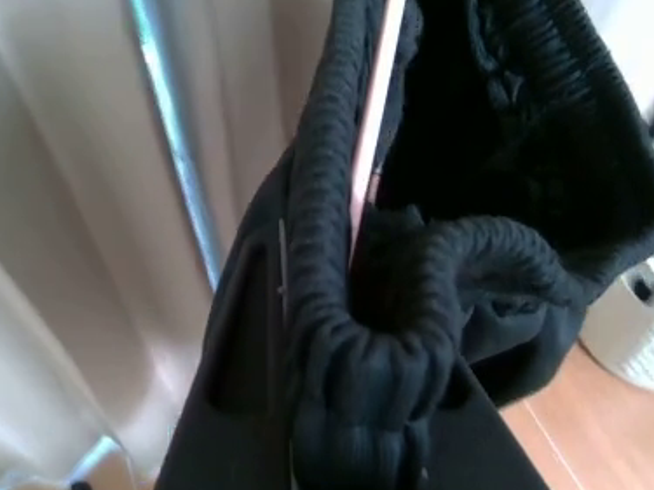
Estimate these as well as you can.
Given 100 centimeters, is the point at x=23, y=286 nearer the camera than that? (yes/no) yes
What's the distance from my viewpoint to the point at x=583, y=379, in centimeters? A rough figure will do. It's 133 centimeters away.
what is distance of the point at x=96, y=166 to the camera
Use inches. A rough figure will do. 23 inches.
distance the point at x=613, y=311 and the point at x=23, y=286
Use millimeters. Straight line: 1076 millimeters.
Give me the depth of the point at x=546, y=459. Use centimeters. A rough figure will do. Roughly 121 centimeters.
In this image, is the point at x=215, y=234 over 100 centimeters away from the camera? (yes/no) no
